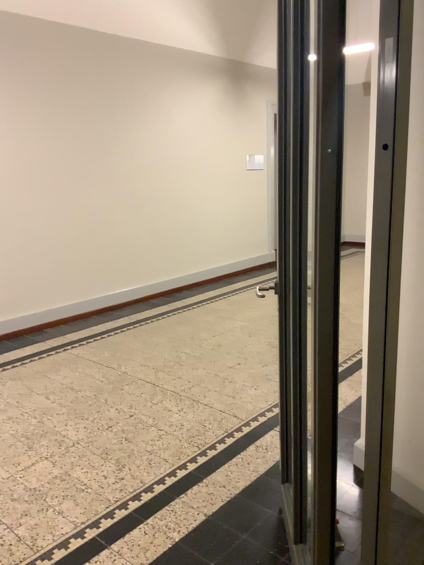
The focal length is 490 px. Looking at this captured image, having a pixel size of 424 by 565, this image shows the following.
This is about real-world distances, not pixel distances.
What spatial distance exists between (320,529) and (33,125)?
452 centimetres

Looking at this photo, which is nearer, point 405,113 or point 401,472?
point 405,113

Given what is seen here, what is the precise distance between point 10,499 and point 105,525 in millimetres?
525

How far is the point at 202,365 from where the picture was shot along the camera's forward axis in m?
3.96

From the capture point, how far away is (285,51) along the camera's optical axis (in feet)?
5.17

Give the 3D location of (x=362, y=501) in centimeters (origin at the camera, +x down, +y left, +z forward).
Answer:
(59, -41, 134)

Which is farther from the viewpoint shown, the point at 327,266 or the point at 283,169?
the point at 283,169

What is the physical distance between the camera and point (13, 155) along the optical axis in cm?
460

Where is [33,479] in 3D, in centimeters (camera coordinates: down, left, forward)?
(101, 91, 253)

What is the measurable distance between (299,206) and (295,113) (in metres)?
0.33

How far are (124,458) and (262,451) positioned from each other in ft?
2.50

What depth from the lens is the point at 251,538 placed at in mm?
2041

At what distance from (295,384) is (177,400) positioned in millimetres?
1438

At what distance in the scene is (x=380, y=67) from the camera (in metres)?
1.09

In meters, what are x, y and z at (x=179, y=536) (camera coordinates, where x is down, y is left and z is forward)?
(1.07, 0.14, 2.08)

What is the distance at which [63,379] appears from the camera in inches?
147

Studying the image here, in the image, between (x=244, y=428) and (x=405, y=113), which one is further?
(x=244, y=428)

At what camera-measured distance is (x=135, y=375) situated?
3811 millimetres

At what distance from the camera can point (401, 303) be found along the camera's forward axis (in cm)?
118

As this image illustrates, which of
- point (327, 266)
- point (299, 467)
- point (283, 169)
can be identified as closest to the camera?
point (327, 266)

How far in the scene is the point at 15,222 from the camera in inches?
185

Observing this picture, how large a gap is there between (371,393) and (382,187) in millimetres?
524

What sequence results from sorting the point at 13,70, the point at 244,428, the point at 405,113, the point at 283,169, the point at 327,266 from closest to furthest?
the point at 405,113
the point at 327,266
the point at 283,169
the point at 244,428
the point at 13,70
